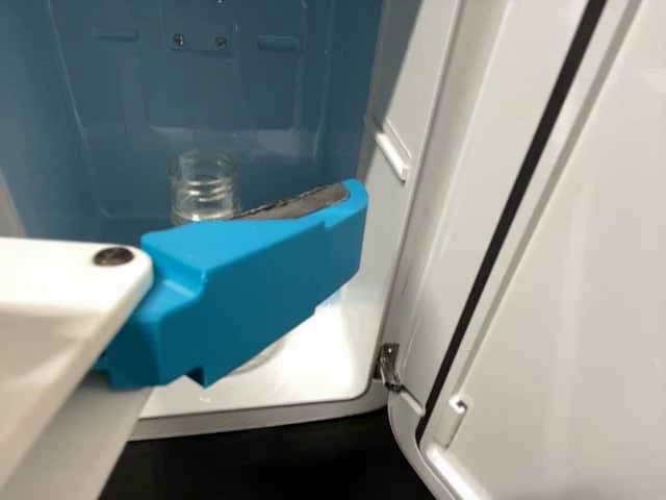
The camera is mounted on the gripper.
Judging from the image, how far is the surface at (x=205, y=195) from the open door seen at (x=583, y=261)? ~170 mm
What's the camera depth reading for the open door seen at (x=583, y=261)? ~158 mm
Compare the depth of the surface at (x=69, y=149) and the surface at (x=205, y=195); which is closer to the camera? The surface at (x=205, y=195)
